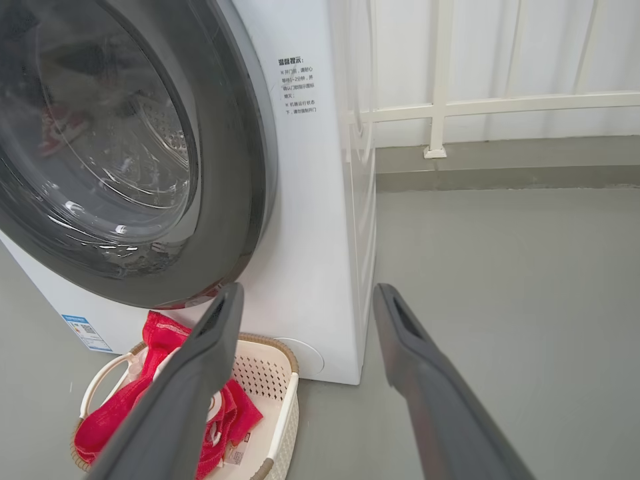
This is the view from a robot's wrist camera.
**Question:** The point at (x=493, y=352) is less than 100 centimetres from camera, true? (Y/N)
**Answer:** Y

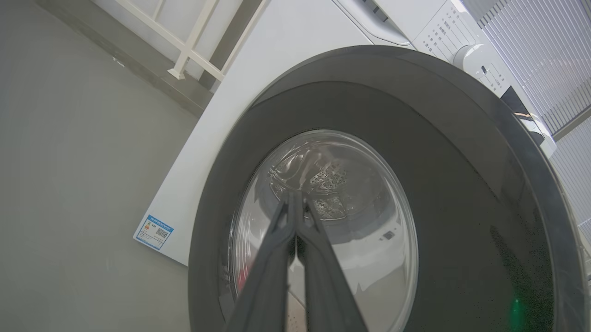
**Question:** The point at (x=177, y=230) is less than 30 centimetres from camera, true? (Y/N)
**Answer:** N

